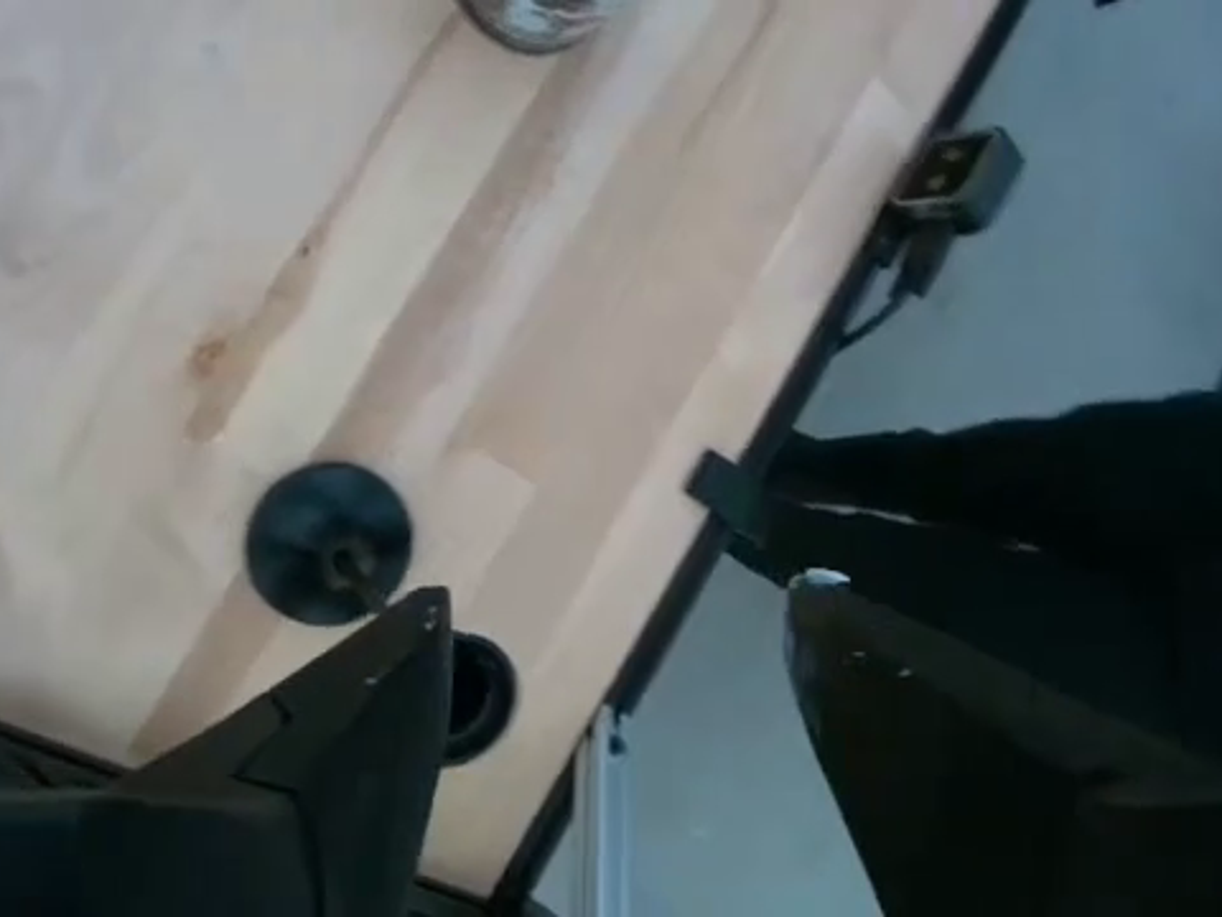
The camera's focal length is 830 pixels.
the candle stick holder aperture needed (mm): 67
